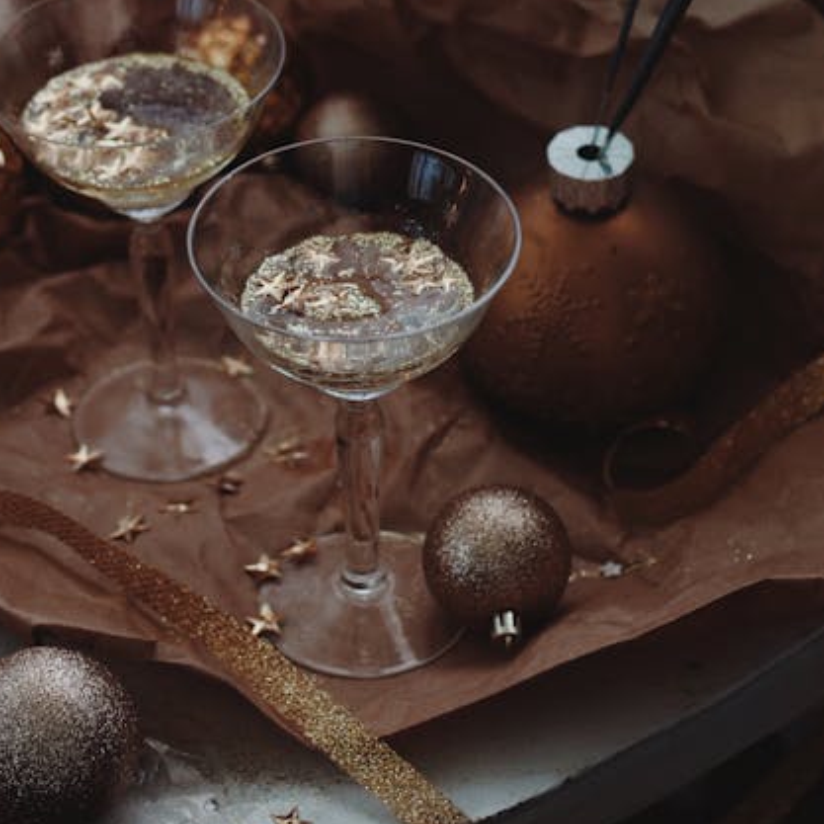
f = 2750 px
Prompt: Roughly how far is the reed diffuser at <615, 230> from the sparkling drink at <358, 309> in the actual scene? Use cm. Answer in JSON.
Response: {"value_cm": 10}

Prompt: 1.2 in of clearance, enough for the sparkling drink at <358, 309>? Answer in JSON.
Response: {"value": false}

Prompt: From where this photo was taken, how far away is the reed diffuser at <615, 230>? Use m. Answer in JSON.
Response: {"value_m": 0.87}

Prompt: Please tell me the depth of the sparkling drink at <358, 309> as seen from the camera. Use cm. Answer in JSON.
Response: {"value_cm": 82}

